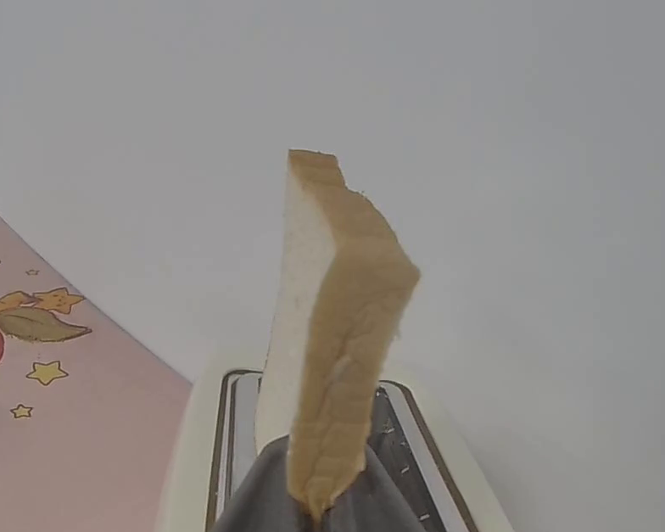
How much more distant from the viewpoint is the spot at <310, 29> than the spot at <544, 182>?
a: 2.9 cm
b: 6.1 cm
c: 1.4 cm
b
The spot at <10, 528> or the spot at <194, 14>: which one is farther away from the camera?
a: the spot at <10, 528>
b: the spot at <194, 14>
b
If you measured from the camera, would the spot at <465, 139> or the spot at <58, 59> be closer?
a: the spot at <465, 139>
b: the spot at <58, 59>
a
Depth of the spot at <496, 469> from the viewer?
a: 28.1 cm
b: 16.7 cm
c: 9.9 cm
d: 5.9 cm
a
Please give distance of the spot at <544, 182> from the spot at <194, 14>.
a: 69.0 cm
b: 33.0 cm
b
